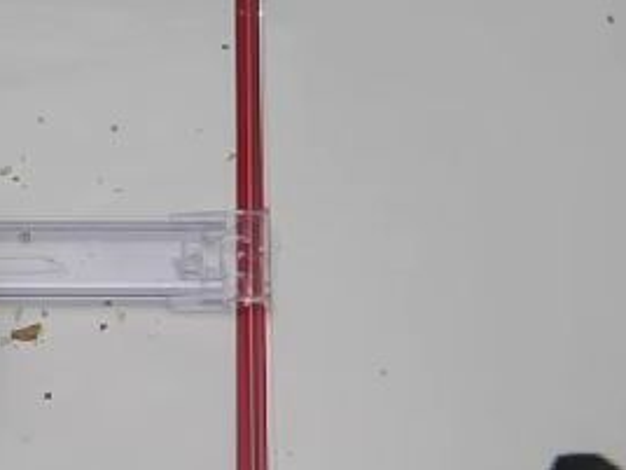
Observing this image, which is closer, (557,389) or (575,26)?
(557,389)

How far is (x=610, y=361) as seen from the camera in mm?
396

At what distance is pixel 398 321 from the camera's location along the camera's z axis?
401mm

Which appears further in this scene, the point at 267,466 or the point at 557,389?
the point at 557,389

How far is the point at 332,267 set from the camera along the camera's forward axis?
41.2 cm

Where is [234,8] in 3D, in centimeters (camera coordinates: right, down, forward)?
(-3.4, -9.8, 49.0)

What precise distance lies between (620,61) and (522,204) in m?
0.09

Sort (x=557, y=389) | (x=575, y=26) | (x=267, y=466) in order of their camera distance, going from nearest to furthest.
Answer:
(x=267, y=466) → (x=557, y=389) → (x=575, y=26)

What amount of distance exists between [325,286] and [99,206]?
0.09 m

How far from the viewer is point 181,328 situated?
1.289 feet

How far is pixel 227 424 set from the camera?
37.3 cm

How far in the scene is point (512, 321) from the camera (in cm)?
40.3

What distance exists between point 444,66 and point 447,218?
0.08 m

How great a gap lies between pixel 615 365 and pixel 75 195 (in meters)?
0.20

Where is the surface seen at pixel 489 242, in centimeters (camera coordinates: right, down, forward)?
(6.4, 0.3, 42.3)

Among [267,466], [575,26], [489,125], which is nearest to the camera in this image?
[267,466]

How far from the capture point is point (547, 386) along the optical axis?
389 millimetres

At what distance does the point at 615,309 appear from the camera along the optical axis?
1.343 ft

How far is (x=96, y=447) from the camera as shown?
365 millimetres

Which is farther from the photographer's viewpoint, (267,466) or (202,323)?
(202,323)

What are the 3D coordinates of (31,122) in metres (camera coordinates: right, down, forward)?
(-0.112, -0.045, 0.445)

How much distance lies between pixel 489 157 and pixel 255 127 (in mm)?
91

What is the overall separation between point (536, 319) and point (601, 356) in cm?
2.5
